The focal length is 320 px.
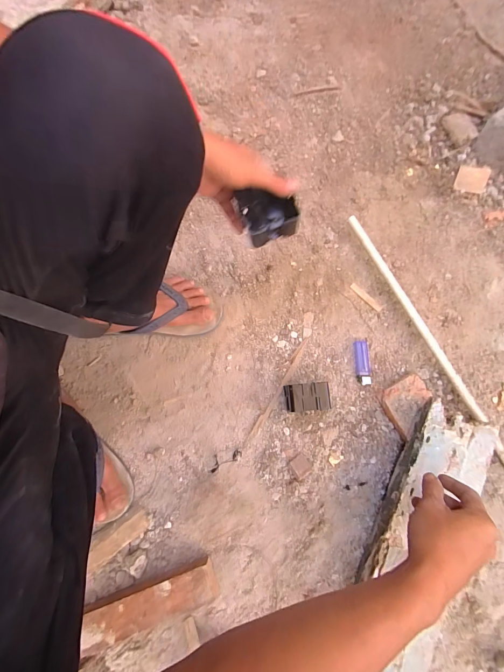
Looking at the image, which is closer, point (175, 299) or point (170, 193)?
point (170, 193)

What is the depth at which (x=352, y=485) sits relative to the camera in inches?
20.96

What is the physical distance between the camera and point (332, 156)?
2.309 feet

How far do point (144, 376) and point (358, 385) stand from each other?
0.396m

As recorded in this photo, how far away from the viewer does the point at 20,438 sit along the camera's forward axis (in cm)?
30.4

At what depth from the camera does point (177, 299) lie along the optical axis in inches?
22.56

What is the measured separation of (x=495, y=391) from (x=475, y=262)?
0.837ft

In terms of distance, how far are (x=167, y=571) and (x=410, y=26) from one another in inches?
50.74

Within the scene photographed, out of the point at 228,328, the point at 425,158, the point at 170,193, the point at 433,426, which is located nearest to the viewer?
the point at 170,193

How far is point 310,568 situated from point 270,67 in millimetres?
1037

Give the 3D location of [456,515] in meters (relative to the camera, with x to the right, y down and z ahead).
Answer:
(0.216, 0.189, 0.336)

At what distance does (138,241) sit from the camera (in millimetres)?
280

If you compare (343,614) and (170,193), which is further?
(343,614)

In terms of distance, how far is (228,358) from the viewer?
1.905 ft

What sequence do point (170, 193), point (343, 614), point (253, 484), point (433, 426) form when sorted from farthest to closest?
1. point (253, 484)
2. point (433, 426)
3. point (343, 614)
4. point (170, 193)

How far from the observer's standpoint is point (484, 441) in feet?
1.596

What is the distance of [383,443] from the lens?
1.830ft

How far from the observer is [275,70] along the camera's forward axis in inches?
29.78

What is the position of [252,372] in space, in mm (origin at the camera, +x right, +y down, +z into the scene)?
(1, 69, 592)

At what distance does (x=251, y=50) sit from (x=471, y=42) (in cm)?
52.5

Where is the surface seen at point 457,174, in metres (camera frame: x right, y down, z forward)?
(0.437, -0.342, 0.675)

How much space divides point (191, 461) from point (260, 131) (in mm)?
711

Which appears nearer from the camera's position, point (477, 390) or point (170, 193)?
point (170, 193)
